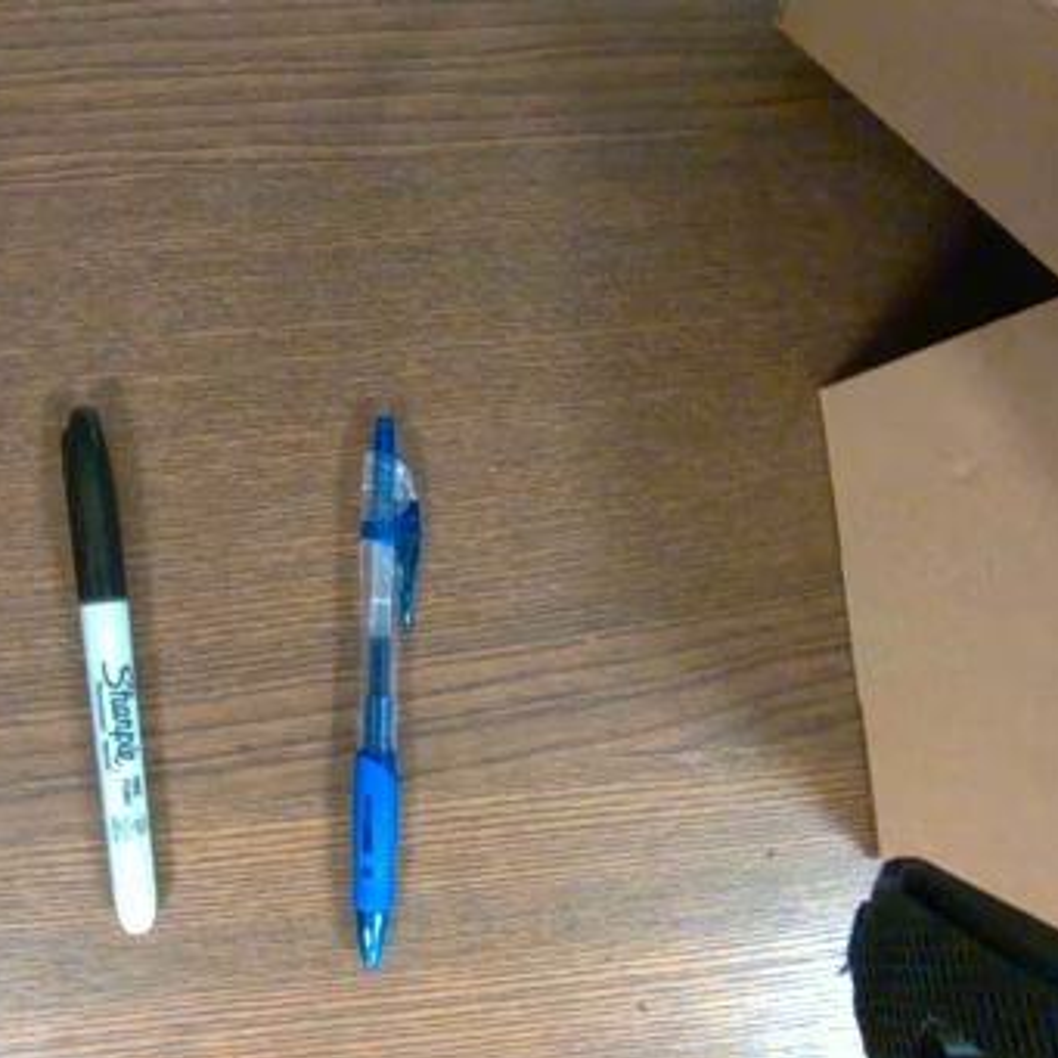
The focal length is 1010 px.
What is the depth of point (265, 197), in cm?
27.3
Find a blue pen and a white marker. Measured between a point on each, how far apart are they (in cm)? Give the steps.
Blue pen: at (392, 510), depth: about 26.5 cm
White marker: at (88, 470), depth: about 26.0 cm
Difference in the image plane: about 7.9 cm
Depth difference = 26.5 - 26.0 = 0.5 cm
Distance = sqrt(difference in the image plane^2 + depth difference^2) = sqrt(7.9^2 + 0.5^2) = 7.9 cm
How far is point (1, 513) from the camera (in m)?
0.267
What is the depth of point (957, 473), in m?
0.223
